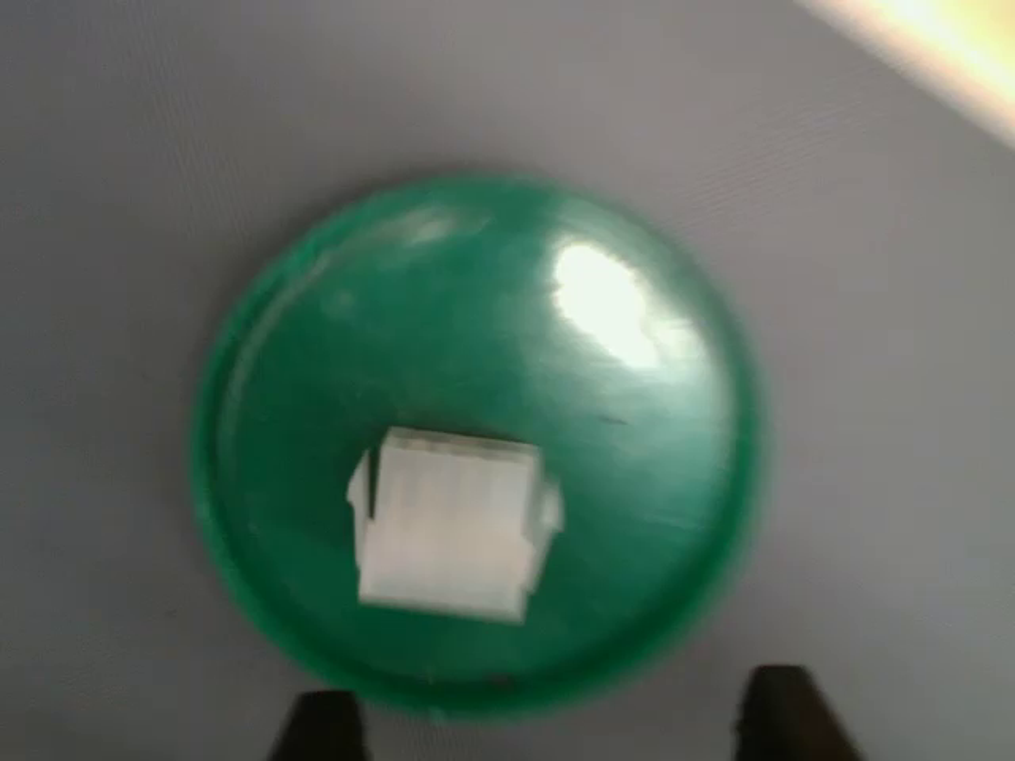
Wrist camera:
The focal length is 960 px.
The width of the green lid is 9.7 cm.
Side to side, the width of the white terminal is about 3.3 cm.
